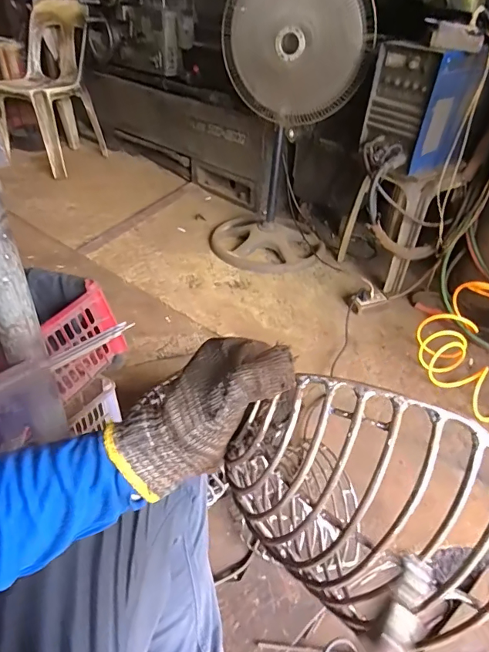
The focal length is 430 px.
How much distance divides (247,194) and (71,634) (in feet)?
6.040

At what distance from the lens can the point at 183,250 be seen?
1697 mm

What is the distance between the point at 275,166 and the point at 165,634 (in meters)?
1.432

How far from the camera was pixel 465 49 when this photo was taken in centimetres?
108.7

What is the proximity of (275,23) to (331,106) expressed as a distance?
31.6 cm

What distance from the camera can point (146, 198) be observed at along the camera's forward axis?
1952 millimetres

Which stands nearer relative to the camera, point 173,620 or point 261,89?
point 173,620

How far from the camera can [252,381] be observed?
29.2cm

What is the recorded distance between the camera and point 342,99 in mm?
1339

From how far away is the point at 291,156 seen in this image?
171.4 centimetres

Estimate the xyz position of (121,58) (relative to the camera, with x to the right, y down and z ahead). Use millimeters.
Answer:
(-581, -1265, 2023)

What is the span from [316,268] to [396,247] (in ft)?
1.065

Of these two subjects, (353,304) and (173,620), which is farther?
(353,304)

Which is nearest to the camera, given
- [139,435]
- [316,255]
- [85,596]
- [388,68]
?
[139,435]

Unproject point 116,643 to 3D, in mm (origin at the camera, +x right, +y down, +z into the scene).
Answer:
(-120, 299, 403)

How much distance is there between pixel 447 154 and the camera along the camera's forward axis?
1259 mm

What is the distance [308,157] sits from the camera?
1.759 metres

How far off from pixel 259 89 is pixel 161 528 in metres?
1.711

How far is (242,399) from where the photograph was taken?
300 mm

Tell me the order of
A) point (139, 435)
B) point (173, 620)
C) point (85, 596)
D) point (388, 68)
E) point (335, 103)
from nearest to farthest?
point (139, 435) < point (85, 596) < point (173, 620) < point (388, 68) < point (335, 103)

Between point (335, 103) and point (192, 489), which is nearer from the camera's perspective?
point (192, 489)

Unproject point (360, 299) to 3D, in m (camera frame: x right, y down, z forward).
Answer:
(0.384, -0.088, 1.420)

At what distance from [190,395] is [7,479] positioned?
151mm
